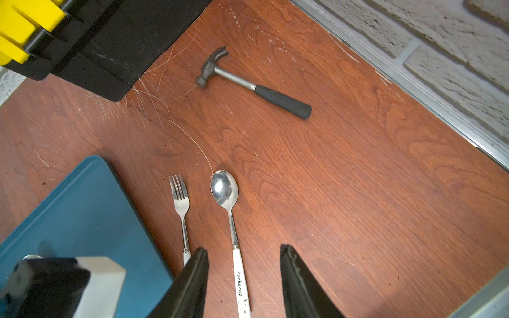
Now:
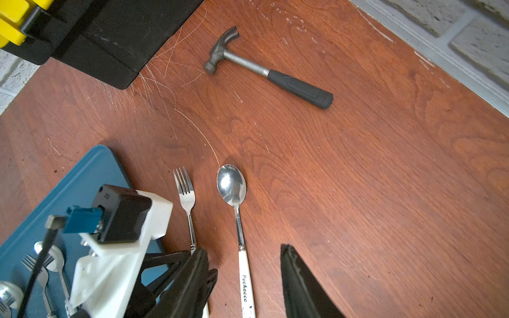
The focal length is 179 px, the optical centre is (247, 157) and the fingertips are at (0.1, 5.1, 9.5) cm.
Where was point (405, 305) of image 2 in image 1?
[377, 285]
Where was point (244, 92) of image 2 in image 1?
[233, 104]
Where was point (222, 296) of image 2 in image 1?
[218, 294]
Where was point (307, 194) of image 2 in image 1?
[292, 194]
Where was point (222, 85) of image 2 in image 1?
[213, 98]
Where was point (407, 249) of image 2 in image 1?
[377, 237]
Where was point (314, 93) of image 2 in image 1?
[295, 105]
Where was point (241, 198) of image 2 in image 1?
[234, 200]
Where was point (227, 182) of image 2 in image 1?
[220, 187]
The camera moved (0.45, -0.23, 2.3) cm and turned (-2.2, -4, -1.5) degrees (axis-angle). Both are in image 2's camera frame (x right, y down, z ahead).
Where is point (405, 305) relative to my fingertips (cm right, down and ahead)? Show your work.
Match in image 1: (377, 285)
Lens distortion: small
Corrected for the turn = (377, 285) rotated by (2.2, 4, 1.5) degrees = (390, 285)
Parallax in y = 285 - 305 = -20 px
Pixels from centre = 285 - 157 = 128 px
Depth = (focal length * move down - pixels from centre * move ahead) / parallax = (179 * (-0.23) - 128 * 2.3) / (-20) = (-41.17 - 294.4) / (-20) = -335.57 / (-20) = 16.8 cm
Right of the camera ≈ 14.9 cm
Down from the camera ≈ 13.1 cm
Offset = (right, down, depth) - fingertips = (14.9, 13.1, 16.8) - (0.1, 5.1, 9.5) = (14.8, 8.0, 7.3) cm
Between the fingers? no
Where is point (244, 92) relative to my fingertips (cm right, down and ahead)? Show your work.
Match in image 1: (233, 104)
Lens distortion: small
Corrected for the turn = (233, 104) rotated by (2.2, 4, 1.5) degrees = (247, 96)
Parallax in y = 96 - 92 = 4 px, too small to triangulate
Estimated depth ≈ 24.3 cm
Right of the camera ≈ -0.5 cm
Down from the camera ≈ -8.3 cm
Offset = (right, down, depth) - fingertips = (-0.5, -8.3, 24.3) - (0.1, 5.1, 9.5) = (-0.6, -13.4, 14.8) cm
Between the fingers? no
